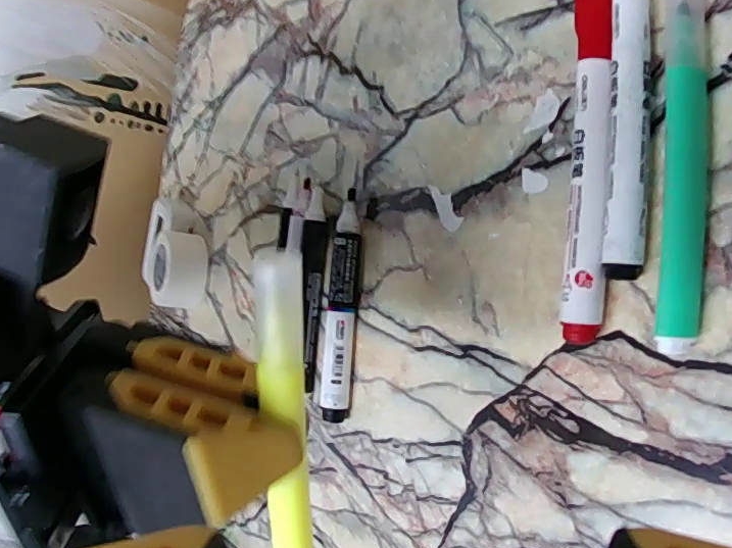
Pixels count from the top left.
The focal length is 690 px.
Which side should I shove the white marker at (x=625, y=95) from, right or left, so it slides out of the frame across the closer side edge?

Left.

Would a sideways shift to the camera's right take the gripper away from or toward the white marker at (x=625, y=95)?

Toward.

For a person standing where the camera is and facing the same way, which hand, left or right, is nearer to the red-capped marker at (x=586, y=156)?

Right.

